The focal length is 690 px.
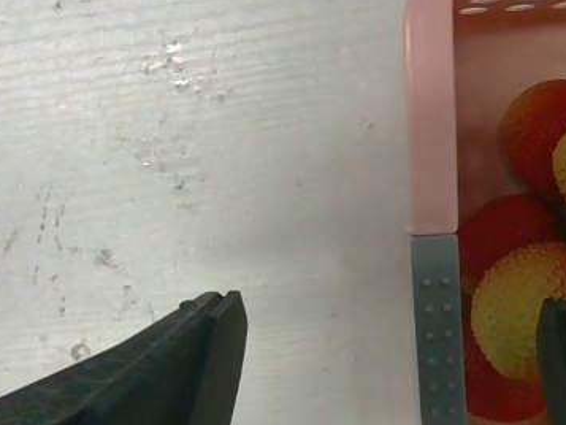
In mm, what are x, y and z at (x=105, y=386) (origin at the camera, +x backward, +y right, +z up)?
(-95, -23, -23)

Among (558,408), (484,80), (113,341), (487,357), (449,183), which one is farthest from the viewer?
(113,341)

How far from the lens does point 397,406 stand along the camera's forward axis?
0.810 ft

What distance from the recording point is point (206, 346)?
126 millimetres

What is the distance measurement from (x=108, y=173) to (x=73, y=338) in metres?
0.058

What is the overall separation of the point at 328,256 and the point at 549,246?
8.2 centimetres

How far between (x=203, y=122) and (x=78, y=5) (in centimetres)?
5.2

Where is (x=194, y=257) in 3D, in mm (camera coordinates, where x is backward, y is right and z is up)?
(-242, -29, -15)

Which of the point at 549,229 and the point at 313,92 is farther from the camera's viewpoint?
the point at 313,92

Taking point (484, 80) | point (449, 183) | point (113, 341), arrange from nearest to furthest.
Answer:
point (449, 183), point (484, 80), point (113, 341)

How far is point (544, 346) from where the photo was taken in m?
0.134

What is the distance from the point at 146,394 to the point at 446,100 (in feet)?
0.293

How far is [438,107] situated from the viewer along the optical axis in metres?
0.149

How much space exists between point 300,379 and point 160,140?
0.095m

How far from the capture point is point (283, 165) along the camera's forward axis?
9.29 inches

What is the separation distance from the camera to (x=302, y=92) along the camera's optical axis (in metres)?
0.232

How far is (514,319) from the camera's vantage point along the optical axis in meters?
0.170

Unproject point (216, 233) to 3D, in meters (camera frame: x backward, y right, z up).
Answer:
(-0.240, -0.021, -0.007)

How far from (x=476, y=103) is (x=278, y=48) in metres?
0.069

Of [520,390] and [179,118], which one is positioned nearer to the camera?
[520,390]

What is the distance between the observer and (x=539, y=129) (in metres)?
0.196

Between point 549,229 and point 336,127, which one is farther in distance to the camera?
point 336,127

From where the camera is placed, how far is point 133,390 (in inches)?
3.69
